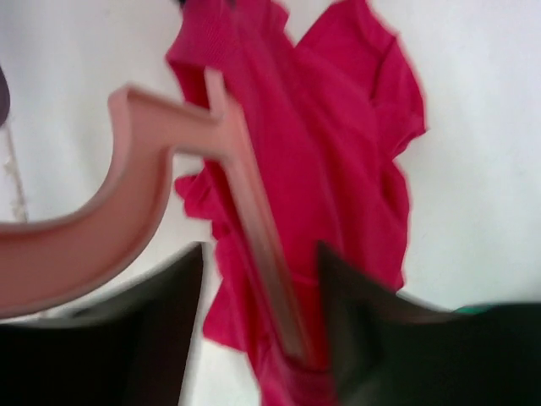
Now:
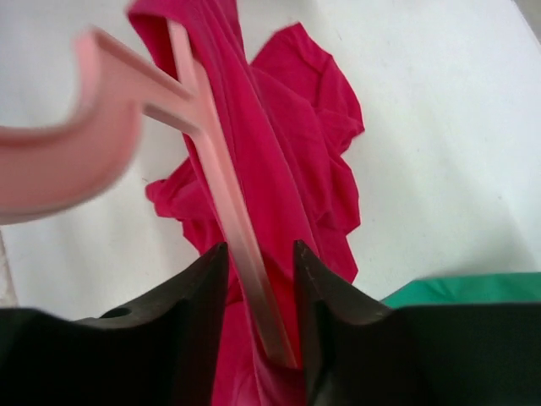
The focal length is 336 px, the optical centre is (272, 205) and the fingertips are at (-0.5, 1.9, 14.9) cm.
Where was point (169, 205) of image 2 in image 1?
[199, 208]
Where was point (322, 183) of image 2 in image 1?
[371, 191]
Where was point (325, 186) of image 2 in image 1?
[373, 194]
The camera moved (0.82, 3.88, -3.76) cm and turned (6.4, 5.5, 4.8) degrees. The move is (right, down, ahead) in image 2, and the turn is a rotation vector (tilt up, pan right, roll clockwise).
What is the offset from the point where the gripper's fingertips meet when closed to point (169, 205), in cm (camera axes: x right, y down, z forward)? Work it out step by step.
Match in image 1: (199, 208)
Lens distortion: small
With the camera's turn undone = (199, 208) rotated by (-6.4, -5.5, -4.8) degrees = (166, 254)
Parallax in y = 254 − 205 = 49 px
Pixels from centre = 254 − 205 = 49 px
Depth = (focal length × move down − pixels from centre × move ahead) / parallax = (336 × 3.88 − 49 × (-3.76)) / 49 = (1303.68 − (-184.24)) / 49 = 1487.92 / 49 = 30.4 cm
Right of the camera = (x − centre x) × depth / focal length = (169 − 272) × 30.4 / 336 = -9.3 cm
Down from the camera = (y − centre y) × depth / focal length = (205 − 205) × 30.4 / 336 = 0.0 cm
From the fingertips = (right, down, depth) − fingertips = (-9.3, 0.0, 30.4) − (-0.5, 1.9, 14.9) = (-8.8, -1.9, 15.5) cm
Between the fingers? no
